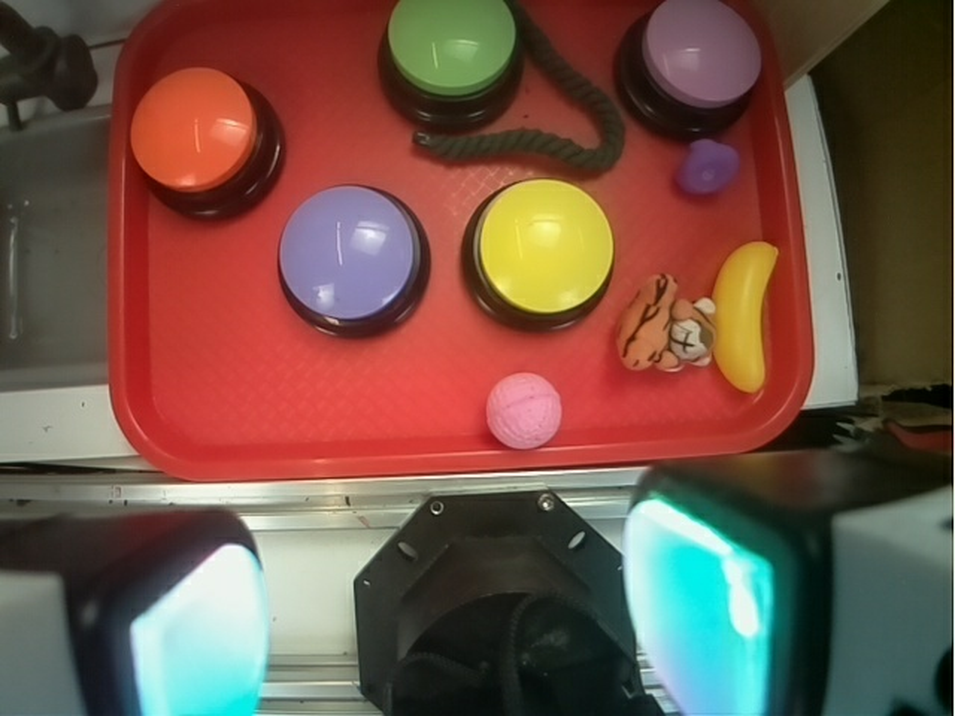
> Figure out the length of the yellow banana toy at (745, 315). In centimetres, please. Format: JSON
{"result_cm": 8.3}
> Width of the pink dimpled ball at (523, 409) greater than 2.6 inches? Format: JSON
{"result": false}
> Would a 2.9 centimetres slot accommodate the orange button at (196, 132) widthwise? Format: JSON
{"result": false}
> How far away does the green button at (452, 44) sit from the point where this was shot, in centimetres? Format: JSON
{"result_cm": 26.4}
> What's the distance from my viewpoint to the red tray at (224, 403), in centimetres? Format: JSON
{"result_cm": 28.3}
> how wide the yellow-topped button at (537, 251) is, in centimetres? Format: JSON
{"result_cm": 7.1}
